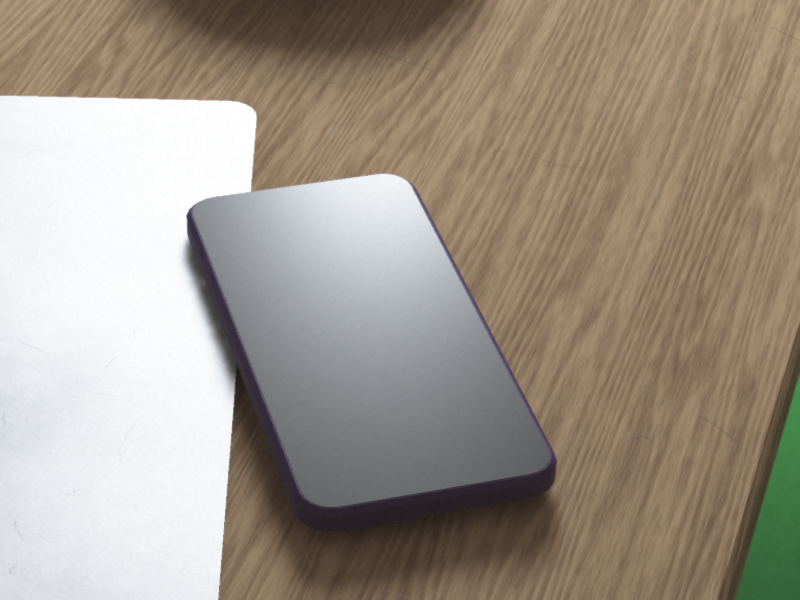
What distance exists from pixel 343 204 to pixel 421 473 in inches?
4.99

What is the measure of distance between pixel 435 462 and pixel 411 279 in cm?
8.2

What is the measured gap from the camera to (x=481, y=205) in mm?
774

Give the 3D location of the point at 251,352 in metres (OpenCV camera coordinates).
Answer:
(-0.042, 0.015, 0.692)

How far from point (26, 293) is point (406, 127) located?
5.93 inches

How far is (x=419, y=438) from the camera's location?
0.665 meters

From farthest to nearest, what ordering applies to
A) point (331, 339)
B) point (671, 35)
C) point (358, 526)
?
point (671, 35), point (331, 339), point (358, 526)

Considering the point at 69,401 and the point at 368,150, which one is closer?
the point at 69,401

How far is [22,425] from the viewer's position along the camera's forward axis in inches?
26.64

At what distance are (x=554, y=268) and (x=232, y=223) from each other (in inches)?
3.89

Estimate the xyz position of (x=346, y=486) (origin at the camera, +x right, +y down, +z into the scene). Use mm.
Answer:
(-14, 49, 648)

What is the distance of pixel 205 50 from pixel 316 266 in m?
0.146

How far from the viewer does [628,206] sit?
2.546 ft

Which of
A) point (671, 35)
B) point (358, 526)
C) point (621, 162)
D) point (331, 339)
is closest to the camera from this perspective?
point (358, 526)

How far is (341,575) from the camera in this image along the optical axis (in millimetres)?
637

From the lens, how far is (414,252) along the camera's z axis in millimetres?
734

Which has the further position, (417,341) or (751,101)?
(751,101)

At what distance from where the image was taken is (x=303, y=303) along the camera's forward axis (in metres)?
0.712

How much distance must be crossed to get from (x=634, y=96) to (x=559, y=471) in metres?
0.197

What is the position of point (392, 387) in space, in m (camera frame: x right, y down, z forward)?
(-0.002, 0.024, 0.682)

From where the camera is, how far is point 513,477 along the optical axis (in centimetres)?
65.3

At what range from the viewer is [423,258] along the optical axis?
2.399ft

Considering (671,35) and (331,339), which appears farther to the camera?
(671,35)
